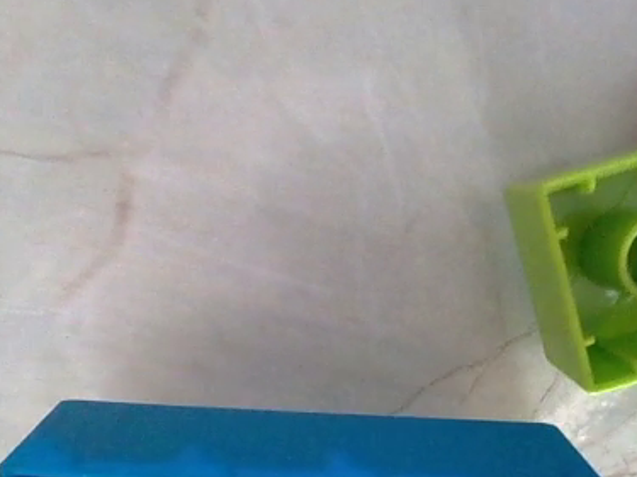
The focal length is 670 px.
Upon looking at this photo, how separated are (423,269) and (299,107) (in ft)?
0.115

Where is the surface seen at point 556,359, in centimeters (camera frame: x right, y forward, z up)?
(3.9, 11.1, -2.0)

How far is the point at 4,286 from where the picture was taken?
0.119 m

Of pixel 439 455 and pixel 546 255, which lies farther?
pixel 546 255

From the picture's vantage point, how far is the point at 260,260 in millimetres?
118

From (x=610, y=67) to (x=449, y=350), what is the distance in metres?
0.055

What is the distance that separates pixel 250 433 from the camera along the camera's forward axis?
0.074m

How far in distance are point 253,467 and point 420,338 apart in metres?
0.057

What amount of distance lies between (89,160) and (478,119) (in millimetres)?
68

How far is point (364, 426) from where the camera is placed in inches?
3.06

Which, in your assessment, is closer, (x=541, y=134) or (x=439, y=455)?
(x=439, y=455)

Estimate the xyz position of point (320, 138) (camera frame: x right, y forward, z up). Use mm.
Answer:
(0, 117, 17)

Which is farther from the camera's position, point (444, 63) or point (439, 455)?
point (444, 63)

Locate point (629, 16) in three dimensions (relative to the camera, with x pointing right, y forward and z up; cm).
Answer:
(5.1, 11.4, 3.6)

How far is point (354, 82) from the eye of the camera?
11.6 centimetres

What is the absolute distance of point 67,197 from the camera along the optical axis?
0.118 metres

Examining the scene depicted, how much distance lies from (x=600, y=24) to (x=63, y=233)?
0.098m

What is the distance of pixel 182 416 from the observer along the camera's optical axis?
7.8cm

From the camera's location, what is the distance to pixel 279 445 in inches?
2.82

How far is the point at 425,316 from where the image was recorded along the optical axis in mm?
118

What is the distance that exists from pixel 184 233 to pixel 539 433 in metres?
0.068
